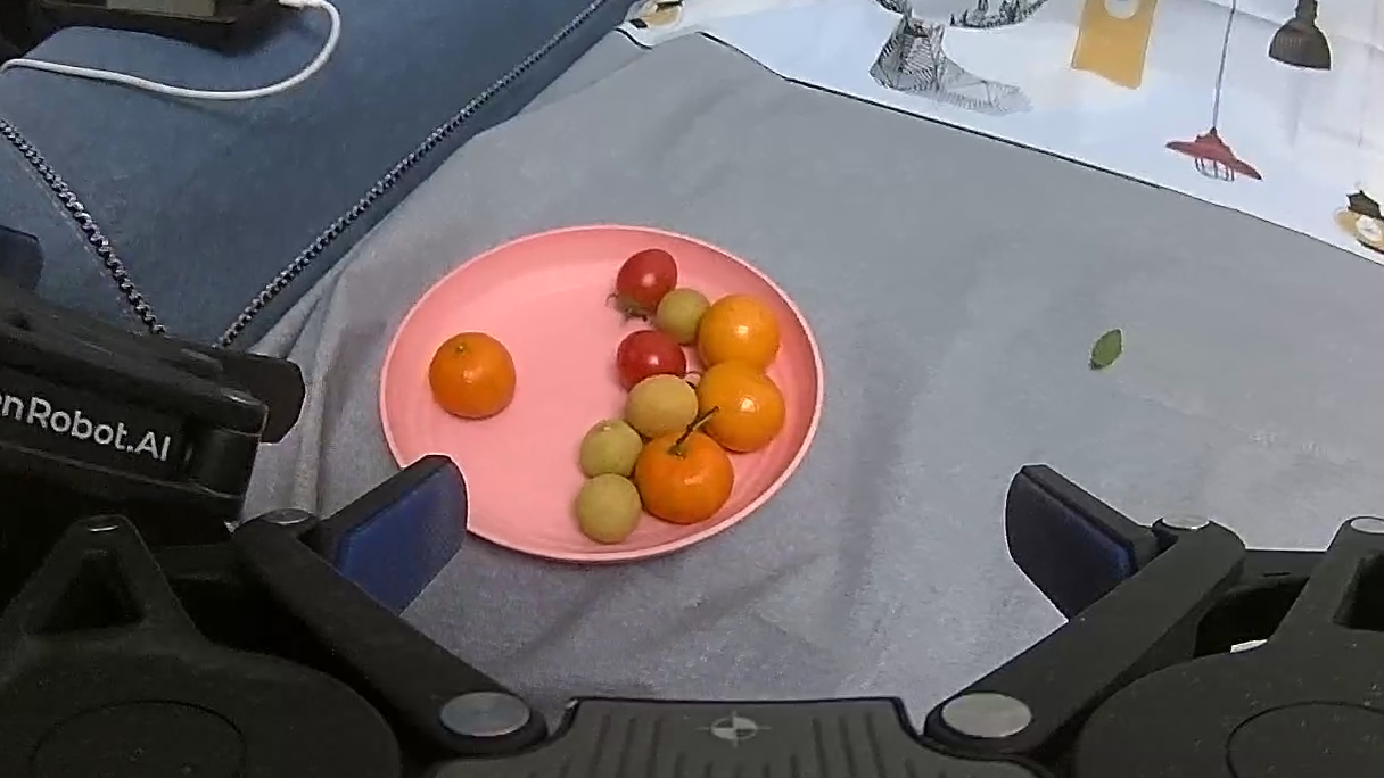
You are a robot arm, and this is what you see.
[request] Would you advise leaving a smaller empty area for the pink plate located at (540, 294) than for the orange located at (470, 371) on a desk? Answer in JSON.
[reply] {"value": "no"}
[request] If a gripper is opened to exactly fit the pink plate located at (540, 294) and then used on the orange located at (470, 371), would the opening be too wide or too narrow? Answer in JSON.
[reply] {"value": "too wide"}
